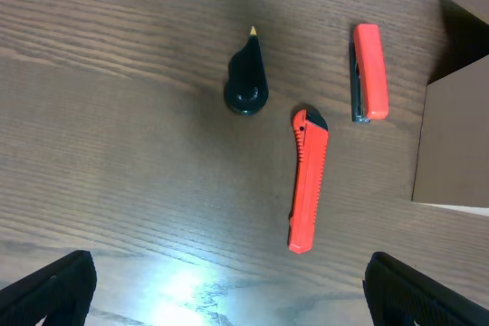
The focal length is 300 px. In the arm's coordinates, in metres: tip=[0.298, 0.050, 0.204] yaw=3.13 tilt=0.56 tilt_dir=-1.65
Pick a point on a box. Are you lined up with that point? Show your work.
Box: at (470, 100)
Spot straight below the gripper: (216, 217)
Offset right in the picture ≈ 0.226 m
Offset up in the picture ≈ 0.112 m
Picture right, in the arm's axes = (cos(yaw), sin(yaw)) = (cos(3.13), sin(3.13)) = (-1.000, 0.012)
Picture up, in the arm's axes = (-sin(yaw), cos(yaw)) = (-0.012, -1.000)
Move = offset right × picture right + offset up × picture up = 0.226 × (-1.000, 0.012) + 0.112 × (-0.012, -1.000) = (-0.227, -0.109) m
Goal = tip + move = (0.298, 0.050) + (-0.227, -0.109) = (0.071, -0.059) m
Distance to move = √((-0.227)² + (-0.109)²) = 0.252 m
Lined up (within 0.02 m)? 0.252 ≥ 0.02, so no
